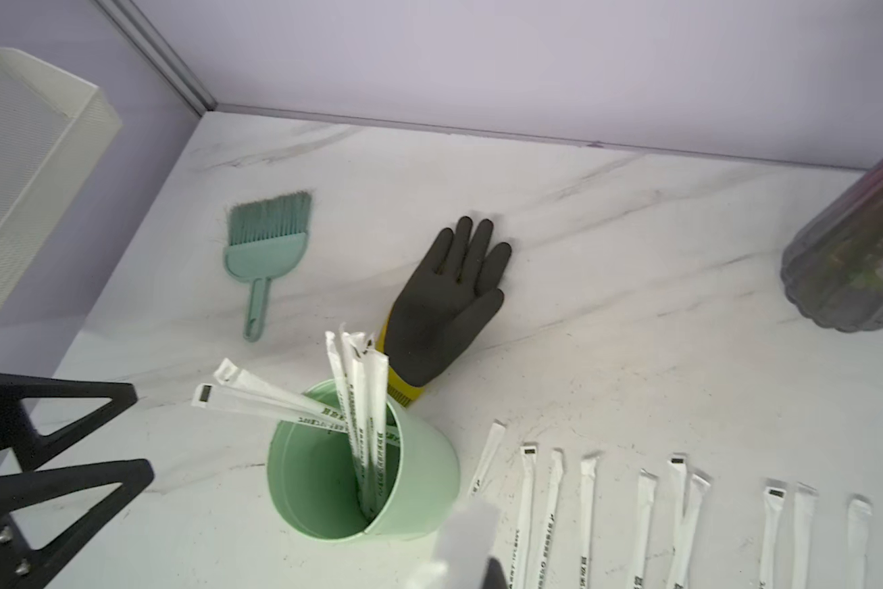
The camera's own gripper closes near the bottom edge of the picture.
- Would the tool's pointing direction hit within 2 inches of the glove near 448,303?
A) No
B) Yes
- A
- Approach-axis distance from fingertips to the glove near 448,303, please.
A) 15.3 inches
B) 10.0 inches
- A
